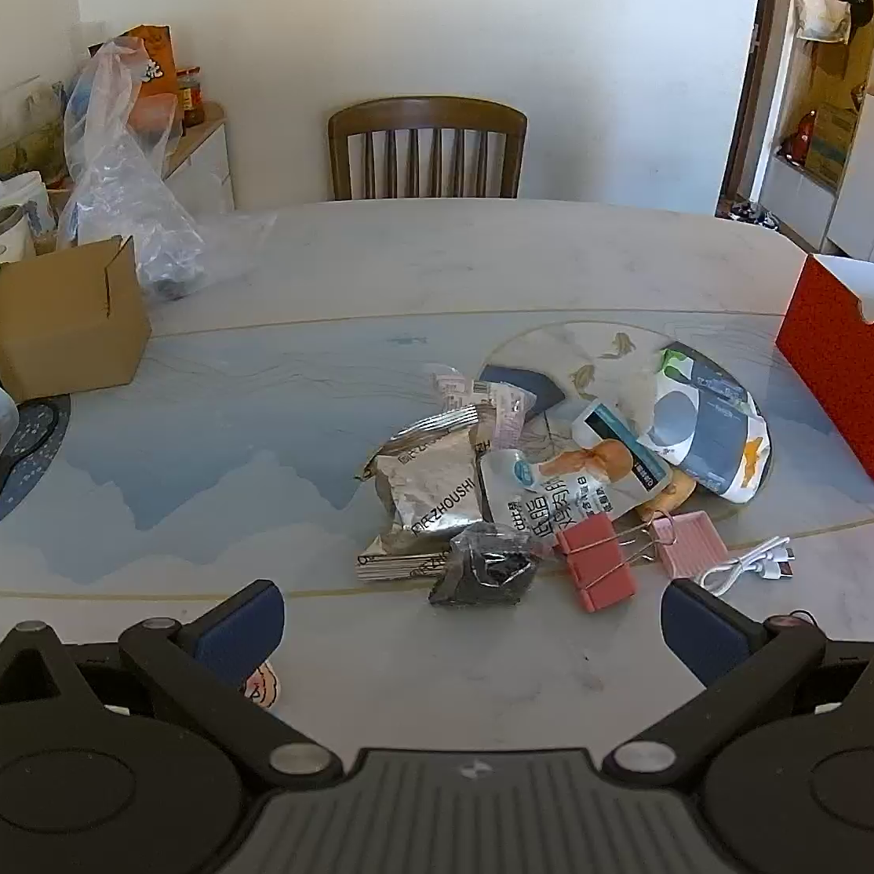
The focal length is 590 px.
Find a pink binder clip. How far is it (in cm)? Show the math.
Location: (594, 558)
Edge pixels: (580, 521), (612, 605)
Size in pixels = √((612 - 580)² + (605 - 521)²) = 90 px
Physical size ≈ 5.2 cm
Depth = focal length × physical size / size in pixels = 590 × 5.2 / 90 = 34.1 cm
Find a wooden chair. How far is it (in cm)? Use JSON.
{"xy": [427, 114], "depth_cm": 118.8}
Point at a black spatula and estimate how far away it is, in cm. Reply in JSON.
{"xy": [21, 464], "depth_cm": 37.7}
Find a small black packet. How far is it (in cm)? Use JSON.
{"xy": [488, 566], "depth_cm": 29.9}
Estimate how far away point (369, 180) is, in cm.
129.8
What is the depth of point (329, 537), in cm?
35.5
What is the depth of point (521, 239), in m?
0.678
